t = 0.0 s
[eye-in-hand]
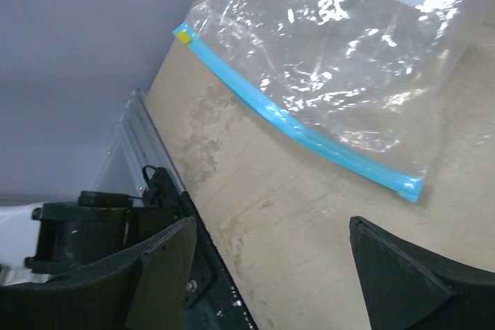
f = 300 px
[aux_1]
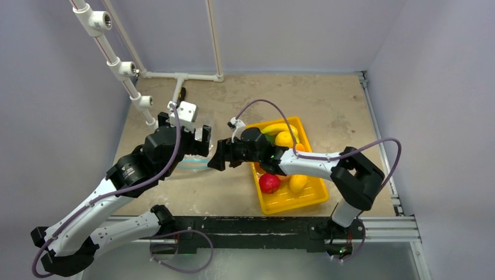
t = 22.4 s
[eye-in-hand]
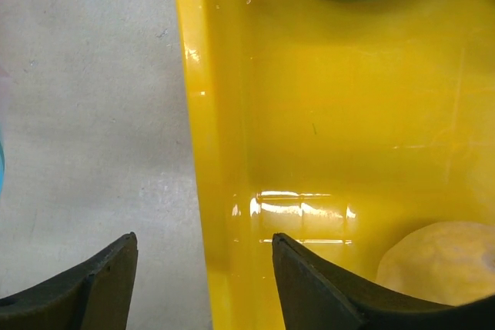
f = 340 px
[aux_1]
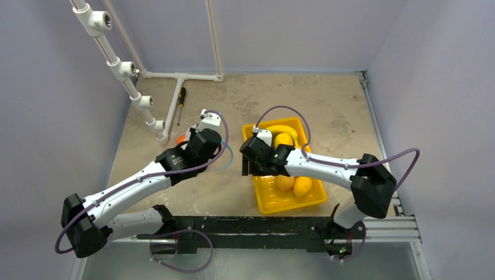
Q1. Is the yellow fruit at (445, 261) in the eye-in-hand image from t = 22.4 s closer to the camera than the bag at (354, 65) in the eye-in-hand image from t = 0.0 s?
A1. yes

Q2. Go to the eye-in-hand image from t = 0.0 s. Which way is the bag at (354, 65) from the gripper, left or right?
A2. right

